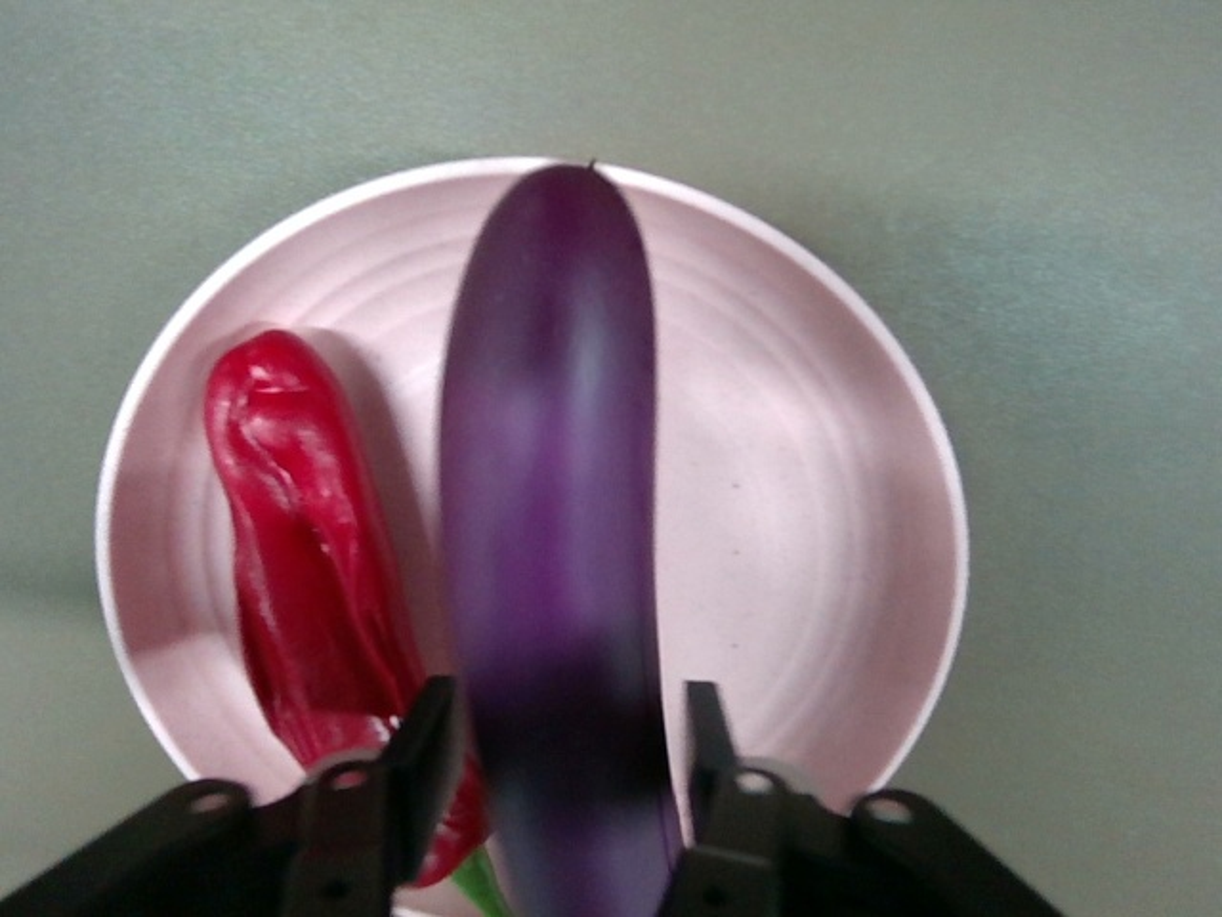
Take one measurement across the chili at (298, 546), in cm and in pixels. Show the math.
Actual span ≈ 3.2 cm
Edges: (235, 563), (384, 523)
Span in pixels = √((384 − 235)² + (563 − 523)²) = 154 px
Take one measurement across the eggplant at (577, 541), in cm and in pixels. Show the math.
Actual span ≈ 3.8 cm
Edges: (441, 549), (653, 538)
Span in pixels = √((653 − 441)² + (549 − 538)²) = 212 px
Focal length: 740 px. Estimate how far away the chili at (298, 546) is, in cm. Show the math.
Depth = focal length × actual span / span in pixels = 740 × 3.2 / 154 = 15.4 cm
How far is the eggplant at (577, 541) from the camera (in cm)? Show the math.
Depth = focal length × actual span / span in pixels = 740 × 3.8 / 212 = 13.3 cm
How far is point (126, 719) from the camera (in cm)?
21.1
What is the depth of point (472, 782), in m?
0.174
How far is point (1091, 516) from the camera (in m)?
0.197
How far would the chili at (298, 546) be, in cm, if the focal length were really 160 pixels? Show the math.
Depth = focal length × actual span / span in pixels = 160 × 3.2 / 154 = 3.3 cm
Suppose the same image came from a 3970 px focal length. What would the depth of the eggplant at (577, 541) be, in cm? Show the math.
Depth = focal length × actual span / span in pixels = 3970 × 3.8 / 212 = 71.2 cm
